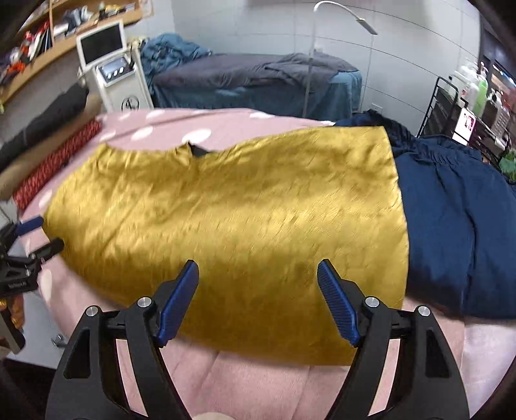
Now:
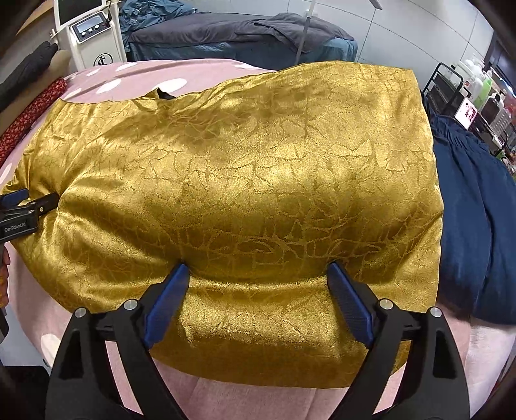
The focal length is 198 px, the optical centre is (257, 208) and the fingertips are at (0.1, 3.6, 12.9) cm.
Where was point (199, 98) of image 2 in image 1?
[221, 156]
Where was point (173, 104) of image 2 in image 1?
[201, 162]
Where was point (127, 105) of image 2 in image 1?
[165, 157]
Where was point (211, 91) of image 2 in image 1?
[229, 150]
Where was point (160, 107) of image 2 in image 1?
[191, 163]
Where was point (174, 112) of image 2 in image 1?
[203, 168]
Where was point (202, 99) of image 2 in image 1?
[223, 157]
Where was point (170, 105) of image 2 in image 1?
[199, 162]
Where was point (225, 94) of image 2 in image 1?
[240, 153]
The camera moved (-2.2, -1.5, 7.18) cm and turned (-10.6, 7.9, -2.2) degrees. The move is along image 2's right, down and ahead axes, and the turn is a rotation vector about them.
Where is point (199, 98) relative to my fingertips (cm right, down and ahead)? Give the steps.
In image 1: (221, 156)
Lens distortion: too large to triangulate
Estimated depth ≈ 16.4 cm
Right of the camera ≈ -5.6 cm
Down from the camera ≈ -10.7 cm
From the fingertips = (right, down, depth) − fingertips = (-5.6, -10.7, 16.4) − (0.1, 3.6, 12.9) = (-5.7, -14.3, 3.5) cm
Between the fingers? no
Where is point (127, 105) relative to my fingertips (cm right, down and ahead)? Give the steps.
In image 1: (165, 157)
Lens distortion: too large to triangulate
Estimated depth ≈ 17.8 cm
Right of the camera ≈ -16.0 cm
Down from the camera ≈ -12.7 cm
From the fingertips = (right, down, depth) − fingertips = (-16.0, -12.7, 17.8) − (0.1, 3.6, 12.9) = (-16.1, -16.3, 4.9) cm
Between the fingers? no
